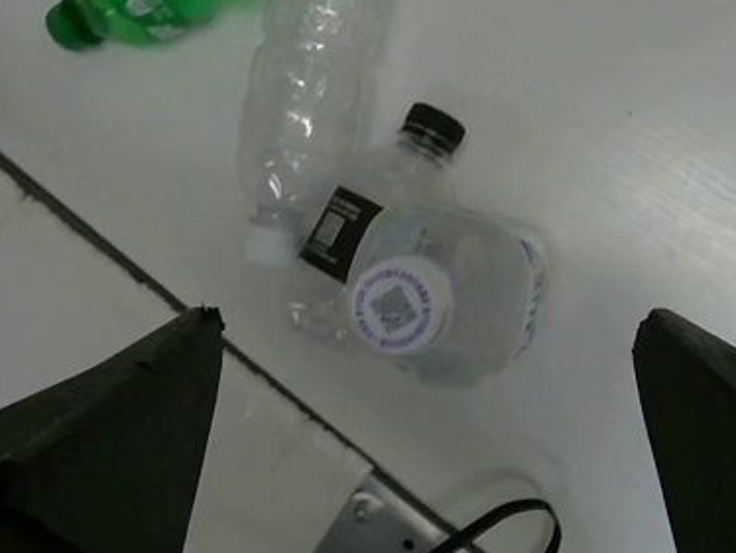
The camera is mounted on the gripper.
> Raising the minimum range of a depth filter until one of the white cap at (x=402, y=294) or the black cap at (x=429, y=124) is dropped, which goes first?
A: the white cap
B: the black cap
A
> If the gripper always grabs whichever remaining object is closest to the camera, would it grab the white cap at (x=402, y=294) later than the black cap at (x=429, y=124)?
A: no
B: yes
A
